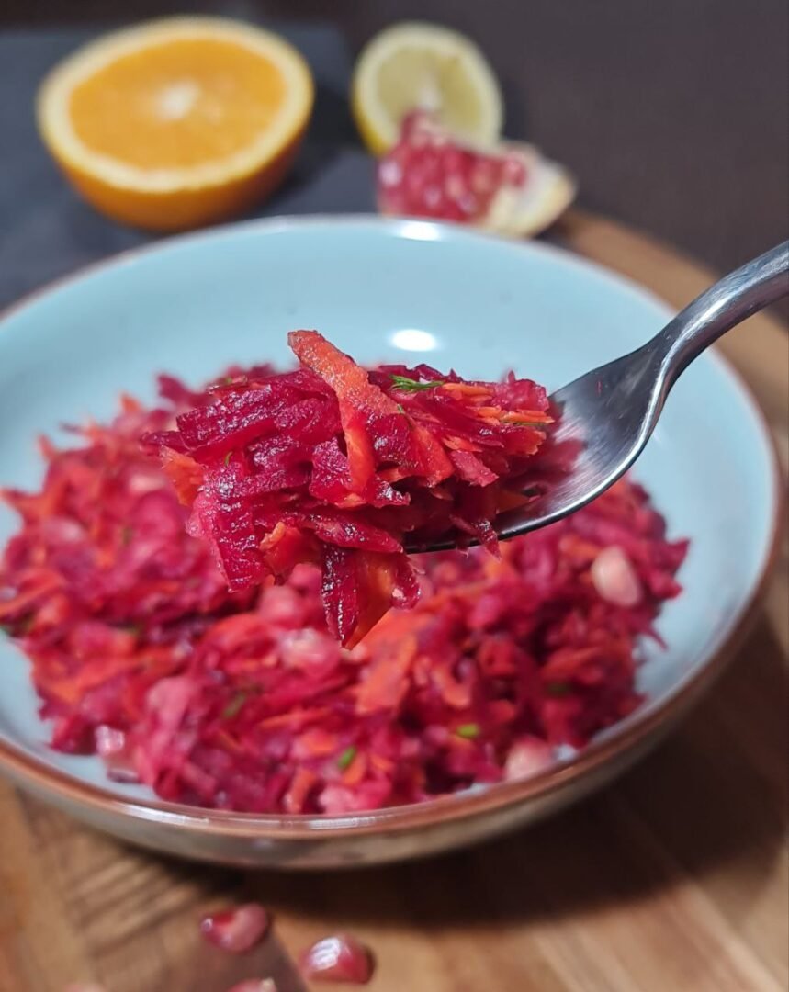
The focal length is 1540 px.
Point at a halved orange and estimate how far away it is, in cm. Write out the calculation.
Pixel: (176, 120)
Opposite edges: (44, 138), (311, 100)
Size in the image = sqrt((311 - 44)^2 + (138 - 100)^2) = 270 px
Physical size: about 7.2 cm
Depth = focal length * physical size / size in the image = 1540 * 7.2 / 270 = 41.1 cm
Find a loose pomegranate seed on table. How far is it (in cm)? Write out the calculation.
Pixel: (337, 960)
Opposite edges: (300, 958), (373, 963)
Size in the image = sqrt((373 - 300)^2 + (963 - 958)^2) = 73 px
Physical size: about 1.3 cm
Depth = focal length * physical size / size in the image = 1540 * 1.3 / 73 = 27.4 cm
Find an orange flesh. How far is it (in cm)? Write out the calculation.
Pixel: (179, 104)
Opposite edges: (72, 120), (284, 86)
Size in the image = sqrt((284 - 72)^2 + (120 - 86)^2) = 215 px
Physical size: about 5.8 cm
Depth = focal length * physical size / size in the image = 1540 * 5.8 / 215 = 41.5 cm
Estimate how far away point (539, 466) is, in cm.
27.2
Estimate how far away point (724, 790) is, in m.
0.29
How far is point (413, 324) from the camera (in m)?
0.36
